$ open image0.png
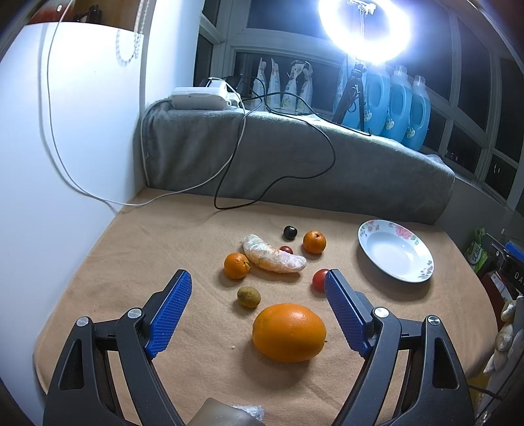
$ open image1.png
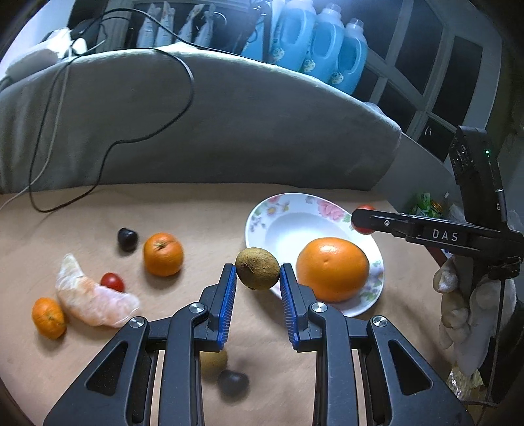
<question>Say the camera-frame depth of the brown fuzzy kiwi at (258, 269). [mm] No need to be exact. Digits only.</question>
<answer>112</answer>
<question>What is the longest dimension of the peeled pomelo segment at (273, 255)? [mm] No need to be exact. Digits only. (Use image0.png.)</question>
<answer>99</answer>
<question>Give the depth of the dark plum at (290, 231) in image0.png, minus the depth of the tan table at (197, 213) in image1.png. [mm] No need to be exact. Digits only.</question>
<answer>107</answer>
